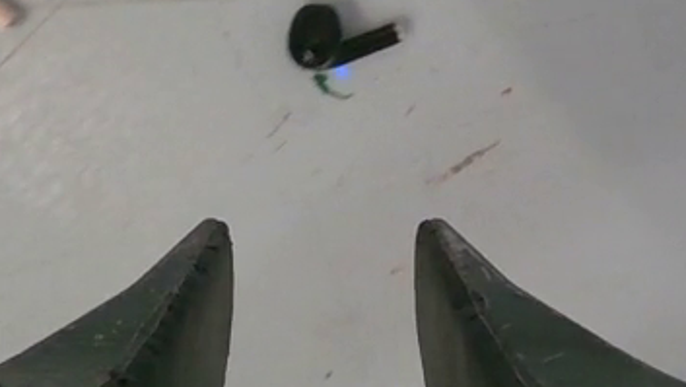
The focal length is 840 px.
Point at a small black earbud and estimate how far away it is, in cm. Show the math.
Location: (319, 45)
Opposite edges: (288, 36), (399, 36)
Span in pixels = 399 − 288 = 111 px
True span ≈ 3.1 cm
Depth = focal length × true span ÷ span in pixels = 840 × 3.1 ÷ 111 = 23.5 cm
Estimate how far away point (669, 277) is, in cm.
26.2
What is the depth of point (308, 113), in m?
0.244
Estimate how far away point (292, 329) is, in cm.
26.9
